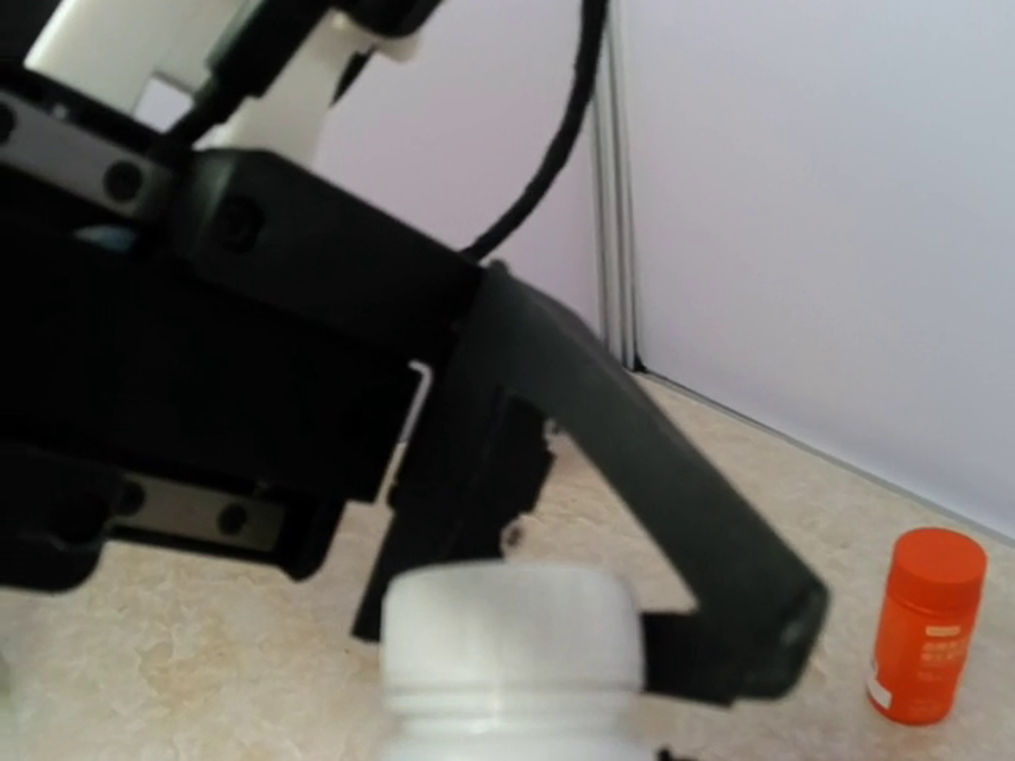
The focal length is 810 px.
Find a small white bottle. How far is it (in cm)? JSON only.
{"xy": [513, 661], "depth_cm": 7.5}
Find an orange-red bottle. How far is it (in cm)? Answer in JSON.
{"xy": [939, 566], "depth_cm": 38.8}
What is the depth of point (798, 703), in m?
0.448
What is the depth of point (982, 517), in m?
0.614
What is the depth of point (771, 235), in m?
0.741
